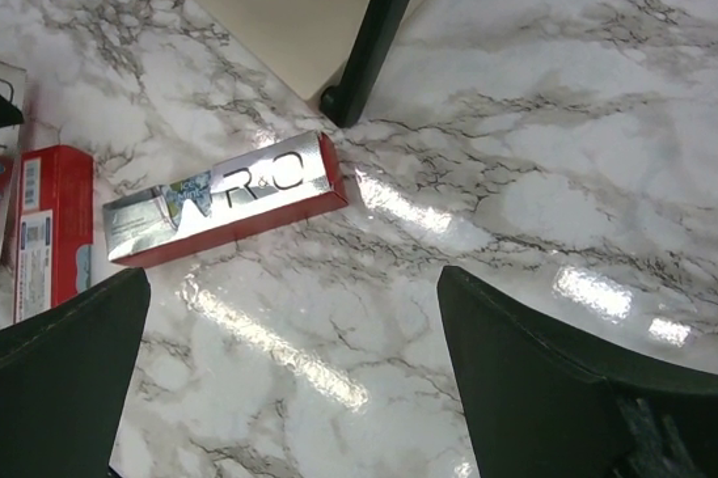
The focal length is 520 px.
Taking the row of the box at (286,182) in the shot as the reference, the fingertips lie below it.
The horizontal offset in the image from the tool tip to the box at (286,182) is 1.0 cm left.
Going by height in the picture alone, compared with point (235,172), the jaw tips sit lower.
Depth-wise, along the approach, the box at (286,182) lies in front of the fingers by 16.0 cm.
